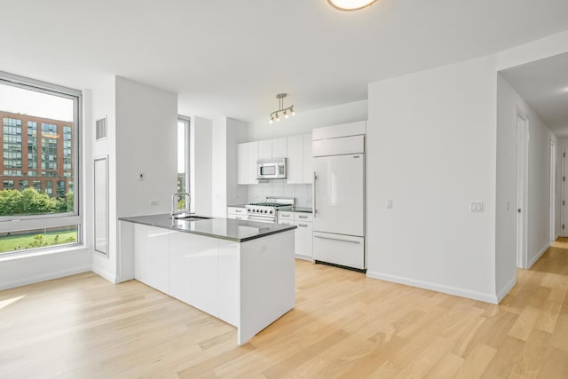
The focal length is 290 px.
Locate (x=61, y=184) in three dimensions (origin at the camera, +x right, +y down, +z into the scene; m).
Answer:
(-3.15, -0.08, 4.12)

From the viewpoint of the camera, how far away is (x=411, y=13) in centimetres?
233

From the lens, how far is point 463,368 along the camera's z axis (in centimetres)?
200

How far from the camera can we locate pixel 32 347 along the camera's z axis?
2264 millimetres

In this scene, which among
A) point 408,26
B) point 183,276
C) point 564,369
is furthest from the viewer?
point 183,276

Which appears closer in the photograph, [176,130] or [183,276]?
[183,276]

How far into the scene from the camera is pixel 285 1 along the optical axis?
219 cm

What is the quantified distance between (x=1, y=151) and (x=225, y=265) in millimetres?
3402

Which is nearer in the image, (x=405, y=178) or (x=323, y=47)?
(x=323, y=47)

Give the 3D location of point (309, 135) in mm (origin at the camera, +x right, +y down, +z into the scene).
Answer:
(433, -927, 4977)

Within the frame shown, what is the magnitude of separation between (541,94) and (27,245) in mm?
7009

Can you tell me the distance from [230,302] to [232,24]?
243 centimetres

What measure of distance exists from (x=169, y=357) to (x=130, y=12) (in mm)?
2694

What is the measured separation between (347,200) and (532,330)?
2350mm

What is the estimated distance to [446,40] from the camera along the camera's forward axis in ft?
9.02

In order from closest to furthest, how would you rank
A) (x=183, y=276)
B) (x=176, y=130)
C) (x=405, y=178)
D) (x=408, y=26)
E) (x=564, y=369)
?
(x=564, y=369), (x=408, y=26), (x=183, y=276), (x=405, y=178), (x=176, y=130)

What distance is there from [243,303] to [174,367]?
0.62m

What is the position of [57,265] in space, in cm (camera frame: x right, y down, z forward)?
(-305, 103, 390)

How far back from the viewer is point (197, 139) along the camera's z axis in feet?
20.0

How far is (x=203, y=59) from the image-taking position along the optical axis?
3.21m

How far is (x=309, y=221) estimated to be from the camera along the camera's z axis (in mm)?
4734

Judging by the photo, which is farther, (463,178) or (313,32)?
(463,178)

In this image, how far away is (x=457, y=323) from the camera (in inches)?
104
